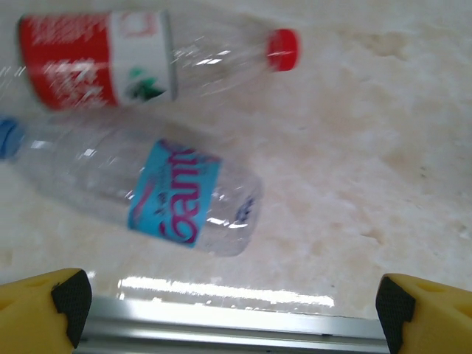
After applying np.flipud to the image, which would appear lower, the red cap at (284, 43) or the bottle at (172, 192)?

The red cap

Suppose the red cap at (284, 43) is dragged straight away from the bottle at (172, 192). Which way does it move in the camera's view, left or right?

Right

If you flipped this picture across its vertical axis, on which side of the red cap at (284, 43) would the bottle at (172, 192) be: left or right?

Right

